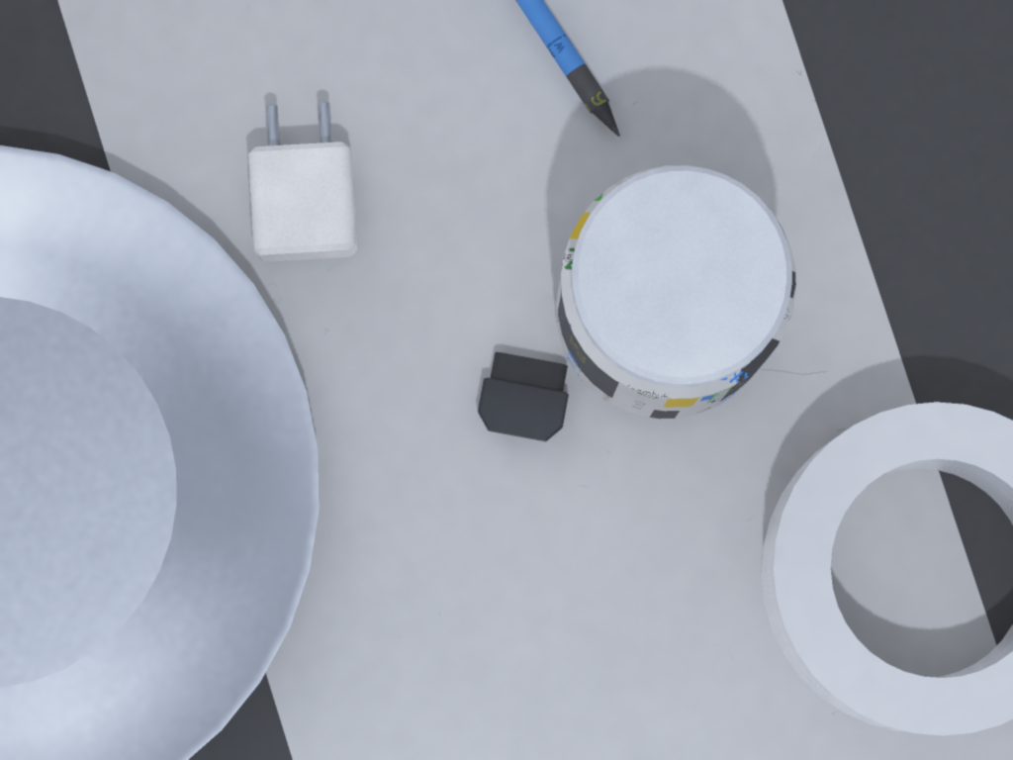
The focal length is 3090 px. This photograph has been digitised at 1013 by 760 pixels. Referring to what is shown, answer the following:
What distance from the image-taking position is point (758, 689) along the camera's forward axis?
111.6cm

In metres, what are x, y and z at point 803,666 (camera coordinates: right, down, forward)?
(0.104, 0.100, 1.080)

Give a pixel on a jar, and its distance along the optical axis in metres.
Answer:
(674,291), 1.023 metres

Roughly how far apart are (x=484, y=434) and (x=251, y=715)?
5.19 inches

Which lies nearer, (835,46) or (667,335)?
(667,335)

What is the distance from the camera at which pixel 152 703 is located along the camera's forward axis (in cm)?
110.0

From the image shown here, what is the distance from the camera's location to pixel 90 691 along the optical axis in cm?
110.6

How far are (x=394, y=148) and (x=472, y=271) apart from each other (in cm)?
5.4

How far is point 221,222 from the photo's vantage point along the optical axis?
1131mm

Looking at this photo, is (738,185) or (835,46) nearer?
(738,185)

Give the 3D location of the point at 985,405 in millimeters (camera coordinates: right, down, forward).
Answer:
(175, 9, 1128)

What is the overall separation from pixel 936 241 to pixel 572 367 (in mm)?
142

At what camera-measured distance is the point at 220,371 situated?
1113mm

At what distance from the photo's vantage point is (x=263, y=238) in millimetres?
1107

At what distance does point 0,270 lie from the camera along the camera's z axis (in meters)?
1.122

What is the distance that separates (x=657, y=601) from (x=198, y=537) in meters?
0.167

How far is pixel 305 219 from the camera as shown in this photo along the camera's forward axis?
1.108m
